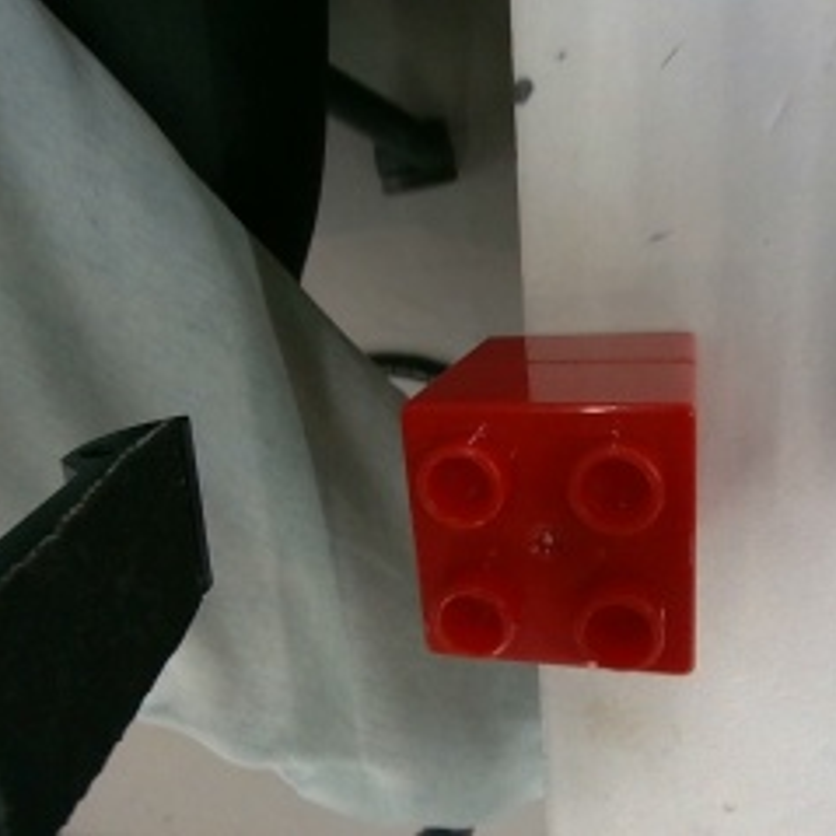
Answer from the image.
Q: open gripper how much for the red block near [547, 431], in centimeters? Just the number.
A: 3.0
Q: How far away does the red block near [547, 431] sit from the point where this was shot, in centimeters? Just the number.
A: 7.8
